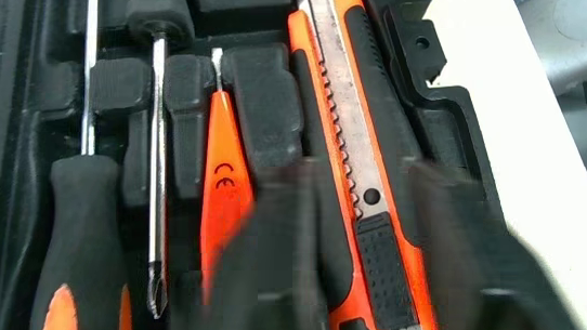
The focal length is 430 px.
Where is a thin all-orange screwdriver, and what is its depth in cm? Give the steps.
Position in the image: (225, 182)
Edge pixels: (206, 175), (249, 178)
Size in the image = √((249 − 206)² + (178 − 175)²) = 43 px
True size ≈ 1.3 cm
Distance = focal length × true size / size in the image = 430 × 1.3 / 43 = 13.0 cm
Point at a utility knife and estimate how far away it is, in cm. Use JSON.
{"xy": [354, 139], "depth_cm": 14.0}
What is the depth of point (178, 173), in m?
0.13
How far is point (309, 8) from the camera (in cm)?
16.2
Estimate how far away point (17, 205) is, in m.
0.12
